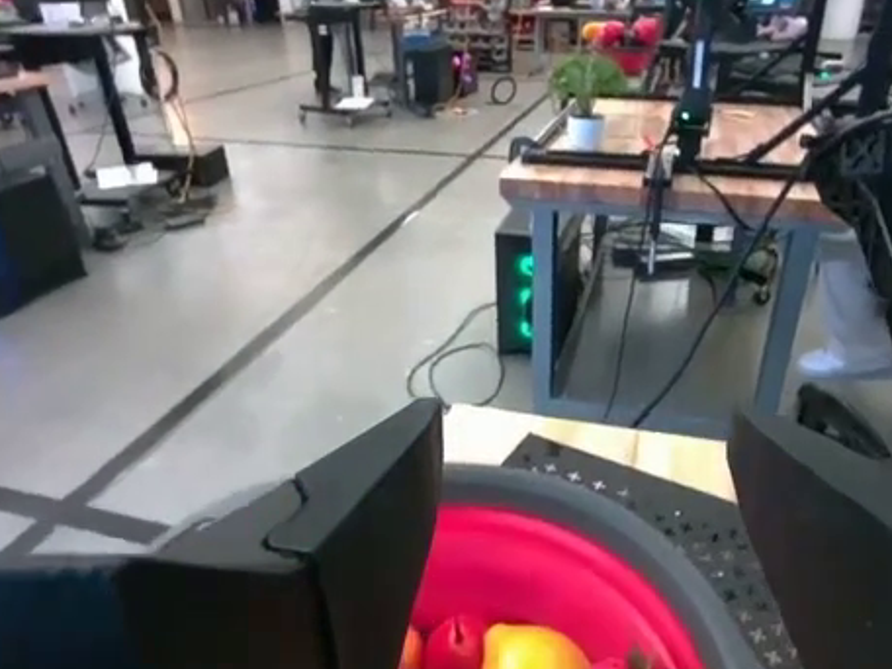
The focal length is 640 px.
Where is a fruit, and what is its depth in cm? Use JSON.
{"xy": [527, 650], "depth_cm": 23.3}
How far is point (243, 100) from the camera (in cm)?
564.7
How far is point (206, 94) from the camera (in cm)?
566.5
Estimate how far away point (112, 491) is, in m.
1.75
